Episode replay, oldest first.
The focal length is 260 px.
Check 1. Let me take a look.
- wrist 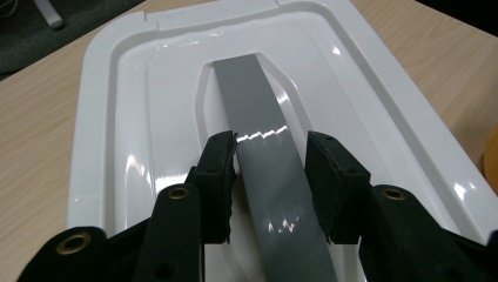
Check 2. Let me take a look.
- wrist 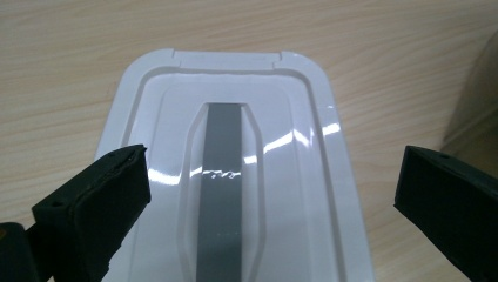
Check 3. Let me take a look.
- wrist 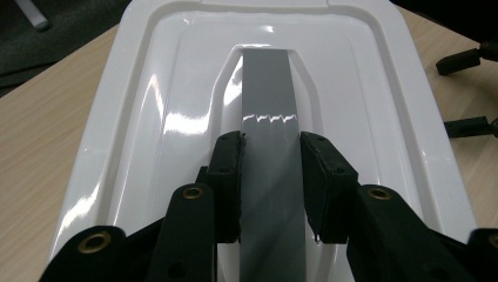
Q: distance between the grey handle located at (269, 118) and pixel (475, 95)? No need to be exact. around 35 cm
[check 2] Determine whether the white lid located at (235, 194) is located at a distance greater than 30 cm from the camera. no
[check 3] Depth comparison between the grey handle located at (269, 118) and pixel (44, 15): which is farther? pixel (44, 15)
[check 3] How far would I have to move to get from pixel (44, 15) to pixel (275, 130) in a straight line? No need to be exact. around 174 cm
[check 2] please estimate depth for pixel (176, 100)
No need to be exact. around 20 cm
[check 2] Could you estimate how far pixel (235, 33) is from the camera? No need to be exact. around 25 cm
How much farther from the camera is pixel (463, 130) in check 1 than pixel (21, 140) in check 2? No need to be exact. 9 cm
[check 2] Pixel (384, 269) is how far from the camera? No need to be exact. around 15 cm
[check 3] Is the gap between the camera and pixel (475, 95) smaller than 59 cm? yes
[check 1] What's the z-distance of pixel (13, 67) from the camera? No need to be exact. around 120 cm
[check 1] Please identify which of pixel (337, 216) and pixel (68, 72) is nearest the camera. pixel (337, 216)
